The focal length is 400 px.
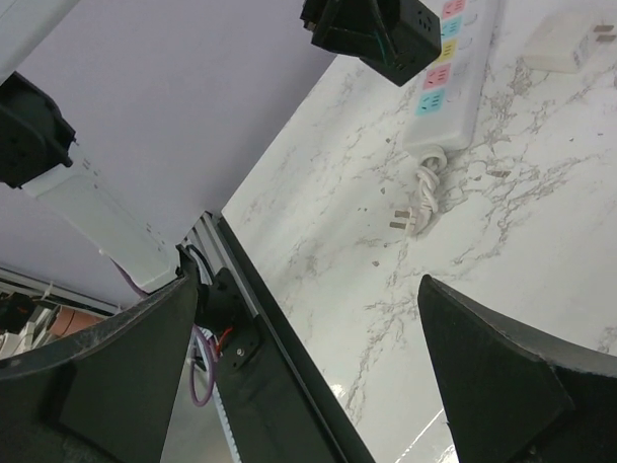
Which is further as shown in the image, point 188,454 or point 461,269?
point 188,454

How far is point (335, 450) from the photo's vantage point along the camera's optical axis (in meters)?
0.406

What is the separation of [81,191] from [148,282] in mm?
142

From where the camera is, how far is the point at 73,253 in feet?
2.562

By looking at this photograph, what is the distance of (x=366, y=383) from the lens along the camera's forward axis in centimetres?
41.5

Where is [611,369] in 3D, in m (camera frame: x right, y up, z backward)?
(0.050, -0.023, -0.064)

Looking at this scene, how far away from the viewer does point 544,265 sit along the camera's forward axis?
13.57 inches

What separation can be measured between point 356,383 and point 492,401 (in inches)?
14.05

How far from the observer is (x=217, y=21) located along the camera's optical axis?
2.337ft

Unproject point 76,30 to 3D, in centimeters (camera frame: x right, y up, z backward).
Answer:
(-37.1, 32.1, -63.2)

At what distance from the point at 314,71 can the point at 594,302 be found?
689 millimetres

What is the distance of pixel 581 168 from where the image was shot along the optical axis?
36.0 cm

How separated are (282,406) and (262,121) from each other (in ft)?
1.886

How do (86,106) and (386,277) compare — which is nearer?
(386,277)

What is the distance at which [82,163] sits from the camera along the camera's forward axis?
410 mm

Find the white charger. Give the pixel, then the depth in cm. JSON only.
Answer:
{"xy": [568, 41], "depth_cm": 39.4}

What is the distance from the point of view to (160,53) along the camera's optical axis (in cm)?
69.6

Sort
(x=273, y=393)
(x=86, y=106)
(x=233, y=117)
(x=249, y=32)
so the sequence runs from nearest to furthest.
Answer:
(x=273, y=393)
(x=86, y=106)
(x=249, y=32)
(x=233, y=117)
